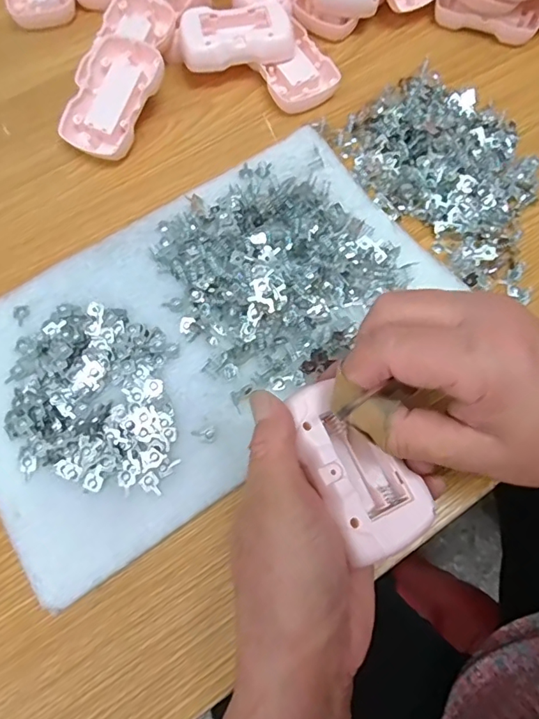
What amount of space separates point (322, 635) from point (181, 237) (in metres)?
0.249

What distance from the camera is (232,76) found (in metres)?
0.402

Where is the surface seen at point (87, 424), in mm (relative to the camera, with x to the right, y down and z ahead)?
(-105, 38, 283)

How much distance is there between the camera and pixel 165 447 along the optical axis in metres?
0.283

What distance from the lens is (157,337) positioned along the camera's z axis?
0.308 meters

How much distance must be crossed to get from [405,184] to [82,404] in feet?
0.875

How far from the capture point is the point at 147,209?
0.355m

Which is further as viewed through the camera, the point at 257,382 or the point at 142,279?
the point at 142,279

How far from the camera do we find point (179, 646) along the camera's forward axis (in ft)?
0.837

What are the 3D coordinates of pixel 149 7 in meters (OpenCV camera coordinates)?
(-0.096, -0.280, 0.389)

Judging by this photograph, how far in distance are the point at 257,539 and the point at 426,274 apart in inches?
8.34

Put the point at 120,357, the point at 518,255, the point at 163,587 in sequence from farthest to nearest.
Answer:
the point at 518,255
the point at 120,357
the point at 163,587

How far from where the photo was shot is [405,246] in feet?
1.083

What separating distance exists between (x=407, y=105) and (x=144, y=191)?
0.696 feet

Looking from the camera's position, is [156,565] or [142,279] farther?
[142,279]

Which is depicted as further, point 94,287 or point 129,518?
point 94,287

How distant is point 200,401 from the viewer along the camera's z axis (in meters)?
0.294

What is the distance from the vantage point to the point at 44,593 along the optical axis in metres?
0.258

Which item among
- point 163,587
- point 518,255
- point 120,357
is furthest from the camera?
point 518,255

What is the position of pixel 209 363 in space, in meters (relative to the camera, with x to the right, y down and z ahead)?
(-0.036, 0.003, 0.299)

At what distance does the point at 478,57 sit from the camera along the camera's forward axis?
423mm

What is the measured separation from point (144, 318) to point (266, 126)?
19.0 centimetres

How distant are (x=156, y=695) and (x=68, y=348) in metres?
0.196
